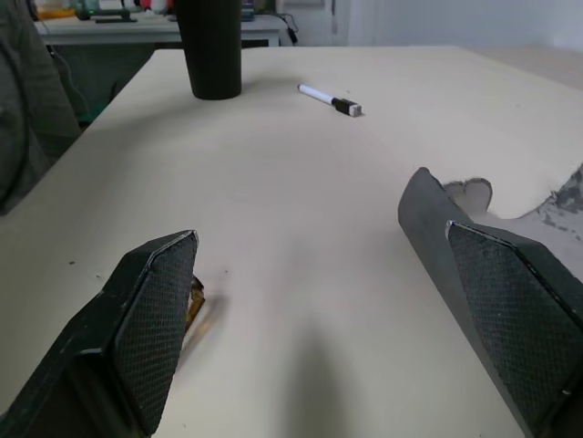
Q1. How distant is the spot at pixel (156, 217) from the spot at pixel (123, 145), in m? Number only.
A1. 0.127

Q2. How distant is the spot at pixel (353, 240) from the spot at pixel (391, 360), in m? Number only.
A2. 0.075

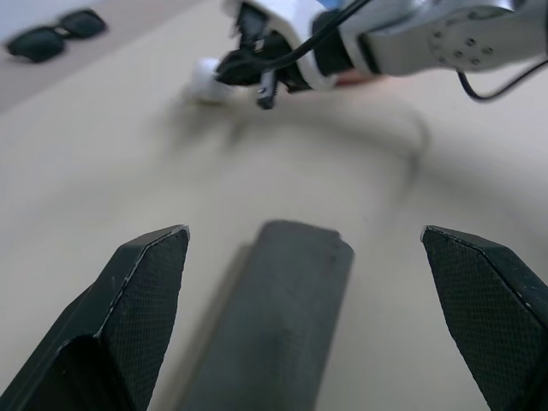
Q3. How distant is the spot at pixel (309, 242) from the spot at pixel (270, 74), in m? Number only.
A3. 0.156

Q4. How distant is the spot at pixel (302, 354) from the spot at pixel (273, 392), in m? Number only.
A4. 0.022

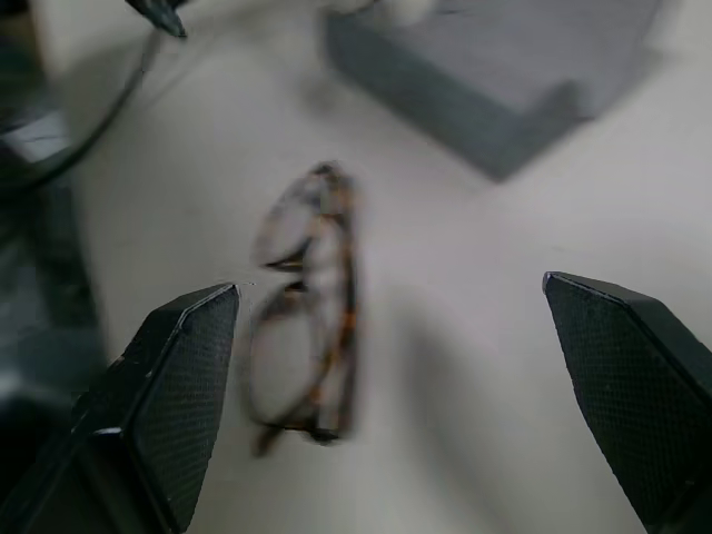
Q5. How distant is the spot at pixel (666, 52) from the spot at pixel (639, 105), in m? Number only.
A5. 0.042

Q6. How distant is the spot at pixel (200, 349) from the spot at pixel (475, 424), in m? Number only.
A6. 0.100

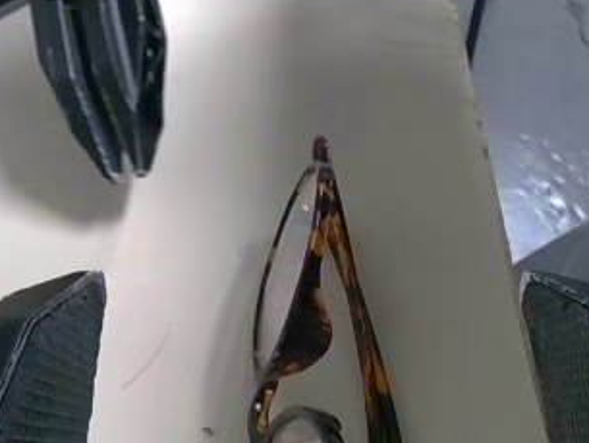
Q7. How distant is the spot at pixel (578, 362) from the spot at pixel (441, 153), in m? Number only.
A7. 0.141

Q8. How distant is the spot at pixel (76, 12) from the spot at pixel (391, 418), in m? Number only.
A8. 0.134

